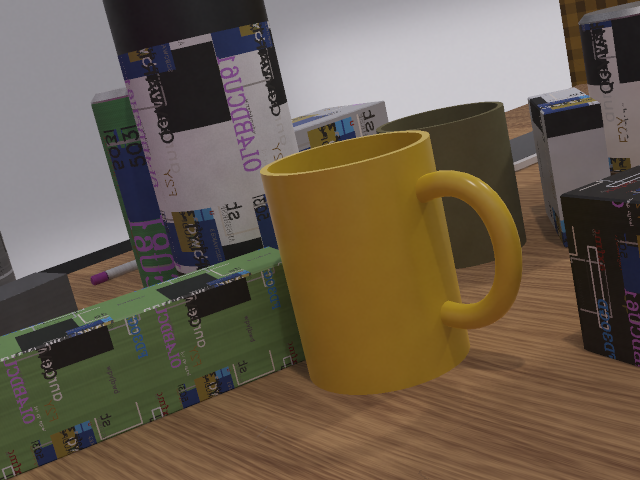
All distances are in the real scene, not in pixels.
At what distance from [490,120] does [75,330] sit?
241 millimetres

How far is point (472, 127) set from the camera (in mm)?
450

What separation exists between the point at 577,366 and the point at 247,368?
140 millimetres

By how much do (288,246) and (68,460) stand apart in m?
0.12

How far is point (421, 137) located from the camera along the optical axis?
1.145ft

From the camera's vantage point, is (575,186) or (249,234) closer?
(249,234)

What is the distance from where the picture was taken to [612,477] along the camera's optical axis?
0.25 meters

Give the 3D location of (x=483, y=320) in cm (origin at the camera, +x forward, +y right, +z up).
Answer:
(32.6, 6.2, -3.1)

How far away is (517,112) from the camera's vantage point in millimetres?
971

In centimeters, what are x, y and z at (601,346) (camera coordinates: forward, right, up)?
(32.3, 10.6, -4.0)

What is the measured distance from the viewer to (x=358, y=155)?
0.38 m

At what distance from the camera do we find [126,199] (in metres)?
0.47

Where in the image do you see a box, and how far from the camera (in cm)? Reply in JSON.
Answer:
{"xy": [567, 146], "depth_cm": 44.6}

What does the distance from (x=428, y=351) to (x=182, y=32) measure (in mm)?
179

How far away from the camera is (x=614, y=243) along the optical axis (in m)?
0.30

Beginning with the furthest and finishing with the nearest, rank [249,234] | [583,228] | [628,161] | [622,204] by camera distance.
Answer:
[628,161], [249,234], [583,228], [622,204]

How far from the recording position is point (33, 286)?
21.29 inches
